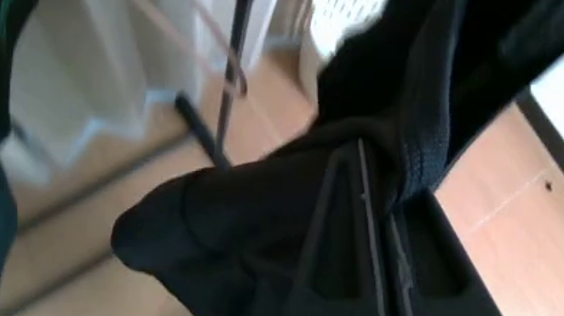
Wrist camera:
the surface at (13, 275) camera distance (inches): 48.0
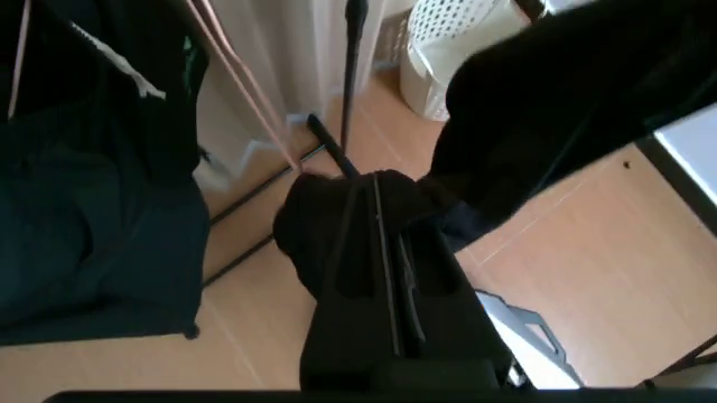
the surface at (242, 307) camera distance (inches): 50.3
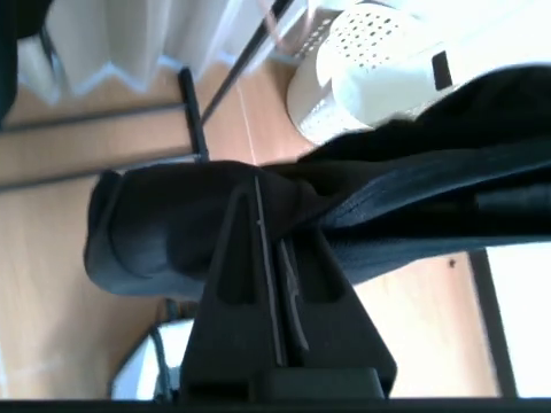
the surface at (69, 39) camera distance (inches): 32.7
